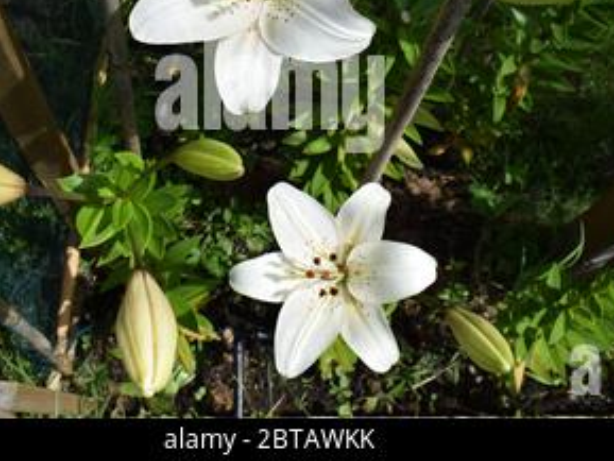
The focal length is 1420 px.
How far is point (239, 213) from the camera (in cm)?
134.7
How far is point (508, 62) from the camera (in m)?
1.170
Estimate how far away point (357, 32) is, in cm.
86.8
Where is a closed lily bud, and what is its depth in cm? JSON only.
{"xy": [147, 334], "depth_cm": 94.1}
